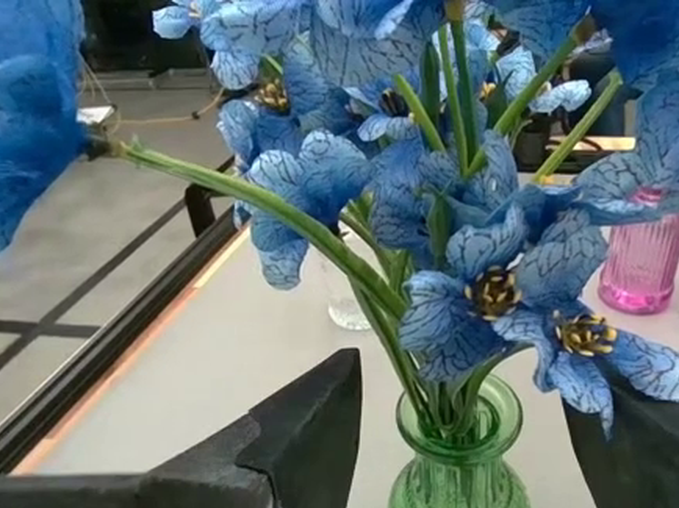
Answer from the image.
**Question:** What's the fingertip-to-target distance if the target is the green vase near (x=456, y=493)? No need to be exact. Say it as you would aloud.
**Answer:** Twelve centimetres

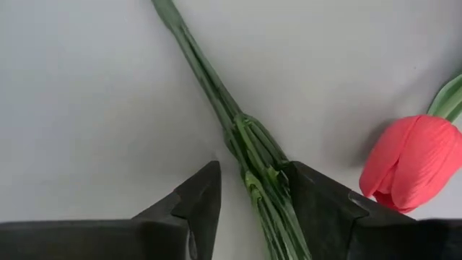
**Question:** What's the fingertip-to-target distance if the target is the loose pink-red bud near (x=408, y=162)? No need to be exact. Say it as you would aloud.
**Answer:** Seven centimetres

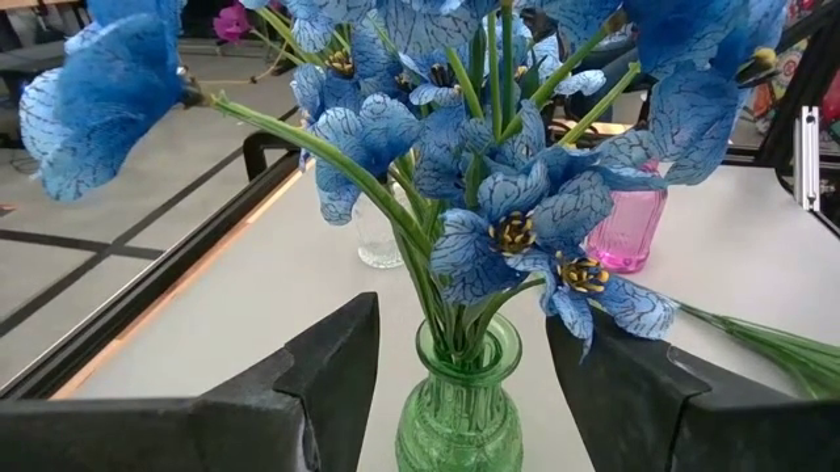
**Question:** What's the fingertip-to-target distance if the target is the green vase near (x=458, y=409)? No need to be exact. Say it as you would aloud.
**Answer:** Twelve centimetres

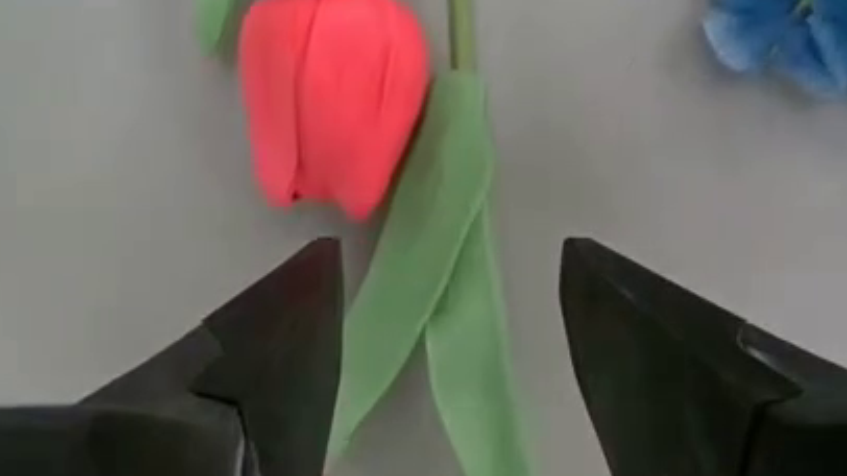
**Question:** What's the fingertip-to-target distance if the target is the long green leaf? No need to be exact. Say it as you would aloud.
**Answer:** Three centimetres

